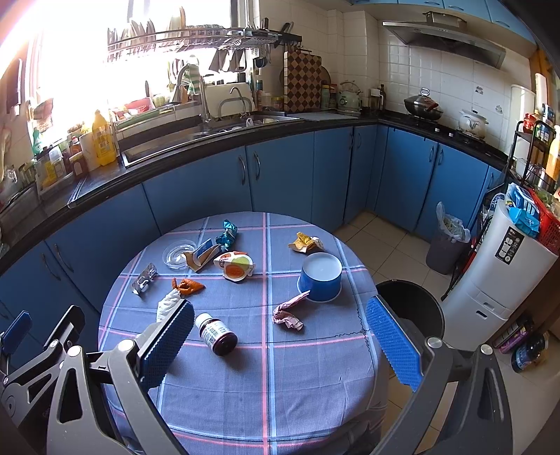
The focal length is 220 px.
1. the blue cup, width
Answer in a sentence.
The blue cup is approximately 73 mm in width.
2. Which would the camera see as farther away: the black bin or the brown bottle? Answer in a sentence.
Ranking the black bin and the brown bottle by depth, the farther comes out as the black bin.
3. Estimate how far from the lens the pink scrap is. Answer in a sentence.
The depth of the pink scrap is 334 mm.
